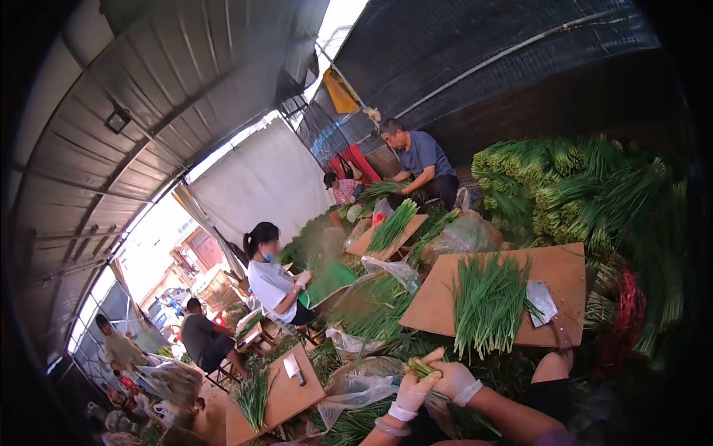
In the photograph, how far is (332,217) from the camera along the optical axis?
3267 millimetres

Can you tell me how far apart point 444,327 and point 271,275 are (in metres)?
1.029

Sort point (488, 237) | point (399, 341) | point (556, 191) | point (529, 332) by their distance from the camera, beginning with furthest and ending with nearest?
point (488, 237) > point (399, 341) > point (556, 191) > point (529, 332)

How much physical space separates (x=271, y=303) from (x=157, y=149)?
2673 mm

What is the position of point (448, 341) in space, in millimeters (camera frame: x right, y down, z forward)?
(378, 516, 788)

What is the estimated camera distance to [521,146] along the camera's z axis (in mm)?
1126

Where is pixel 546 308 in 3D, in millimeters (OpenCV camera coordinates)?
(539, 259, 438)

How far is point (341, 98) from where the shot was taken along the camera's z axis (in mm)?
2155

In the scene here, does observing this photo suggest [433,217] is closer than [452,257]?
No

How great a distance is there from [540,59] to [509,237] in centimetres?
112.4

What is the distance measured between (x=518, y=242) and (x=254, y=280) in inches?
64.20

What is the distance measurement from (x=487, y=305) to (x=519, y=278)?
152 millimetres

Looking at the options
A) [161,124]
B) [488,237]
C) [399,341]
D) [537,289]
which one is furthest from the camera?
[161,124]

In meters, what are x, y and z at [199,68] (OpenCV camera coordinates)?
(-1.622, -1.527, 1.560)

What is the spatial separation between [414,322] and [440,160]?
1323 millimetres

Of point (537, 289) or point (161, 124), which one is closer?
point (537, 289)

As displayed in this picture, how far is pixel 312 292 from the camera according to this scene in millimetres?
1422

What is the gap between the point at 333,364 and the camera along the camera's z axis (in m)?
1.179

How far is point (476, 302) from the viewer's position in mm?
623

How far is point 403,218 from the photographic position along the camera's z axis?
145.6 cm

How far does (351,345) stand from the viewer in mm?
884

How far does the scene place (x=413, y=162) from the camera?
5.773 feet

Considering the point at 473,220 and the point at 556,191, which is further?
the point at 473,220
